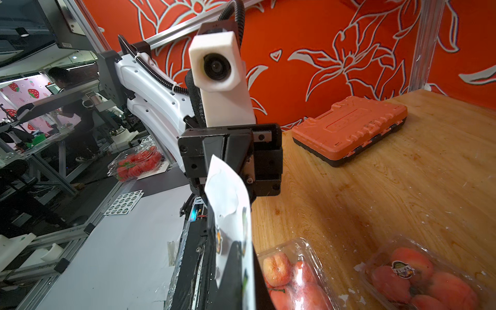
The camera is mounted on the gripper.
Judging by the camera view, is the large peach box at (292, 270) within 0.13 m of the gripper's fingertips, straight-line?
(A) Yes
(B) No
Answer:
B
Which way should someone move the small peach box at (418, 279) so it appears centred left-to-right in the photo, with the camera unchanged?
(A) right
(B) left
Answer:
B
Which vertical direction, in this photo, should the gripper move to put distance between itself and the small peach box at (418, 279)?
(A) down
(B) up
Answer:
B
